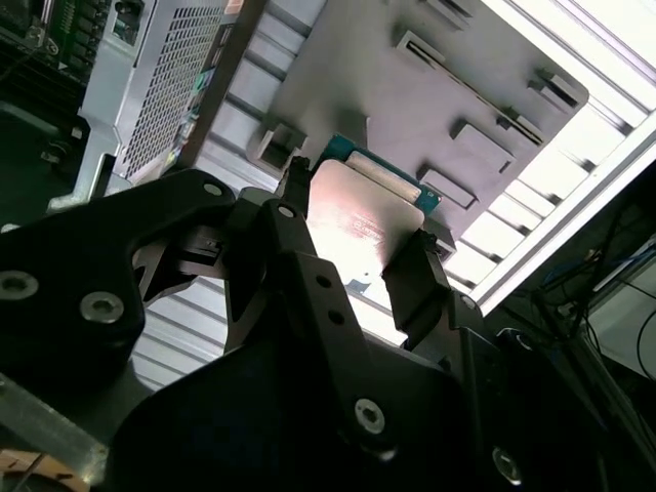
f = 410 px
I'd like to know which is nearer the camera: point (434, 103) or point (292, 190).
point (292, 190)
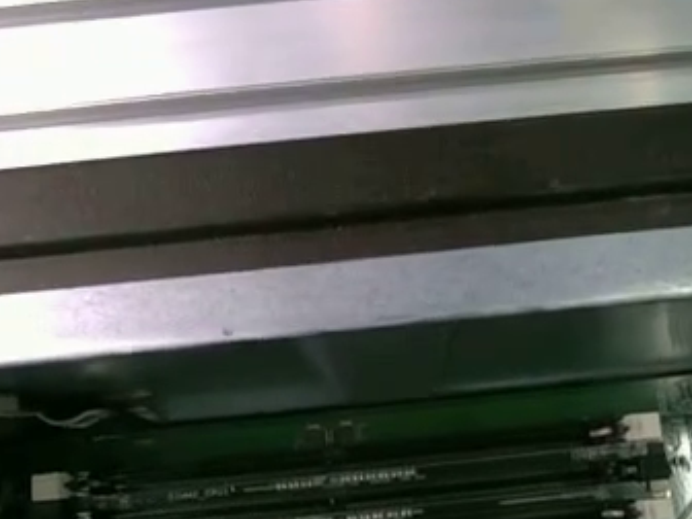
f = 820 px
I'd like to know which is nearer the camera: point (454, 194) or point (309, 44).
point (454, 194)
